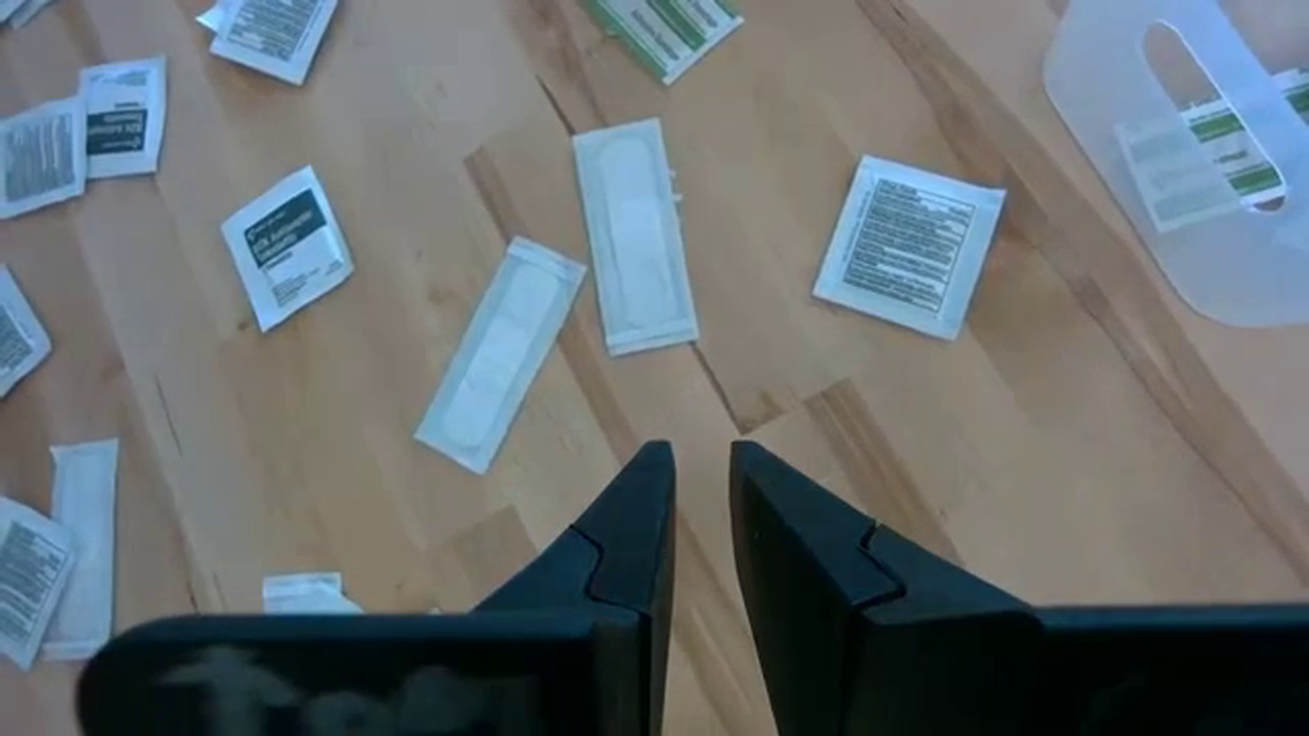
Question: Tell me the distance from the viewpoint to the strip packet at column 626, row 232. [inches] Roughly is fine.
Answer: Its depth is about 10 inches.

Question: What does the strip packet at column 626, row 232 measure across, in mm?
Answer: I'd say 36 millimeters.

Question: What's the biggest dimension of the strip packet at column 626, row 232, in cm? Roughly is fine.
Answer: 9 centimeters.

